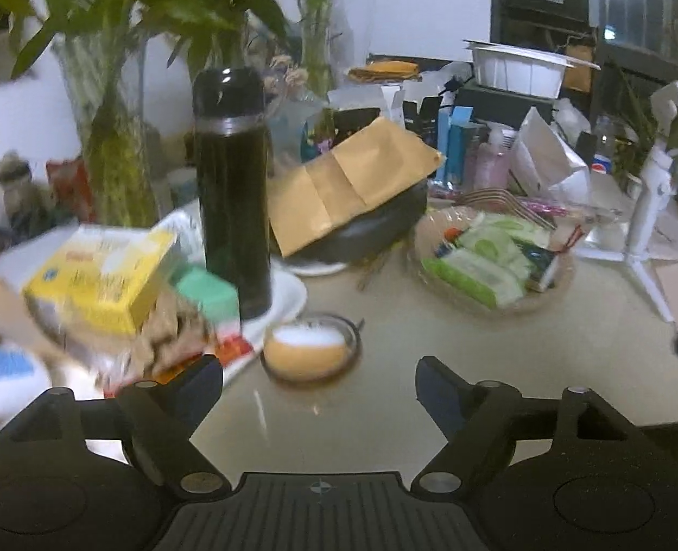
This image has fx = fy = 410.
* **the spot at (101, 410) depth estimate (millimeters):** 81
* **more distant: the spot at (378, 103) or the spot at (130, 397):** spot at (378, 103)
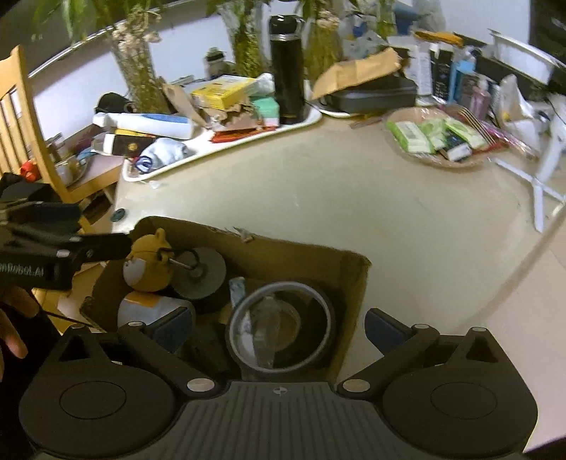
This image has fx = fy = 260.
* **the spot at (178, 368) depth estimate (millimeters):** 62
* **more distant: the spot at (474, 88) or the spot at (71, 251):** spot at (474, 88)
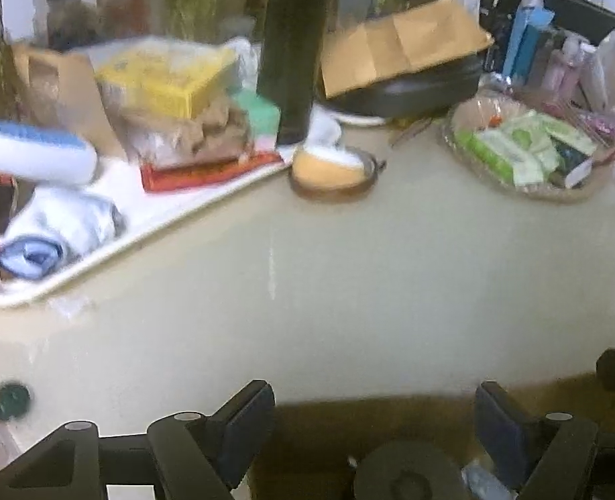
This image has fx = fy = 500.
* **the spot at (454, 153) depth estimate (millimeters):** 578
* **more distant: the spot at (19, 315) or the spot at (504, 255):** spot at (504, 255)
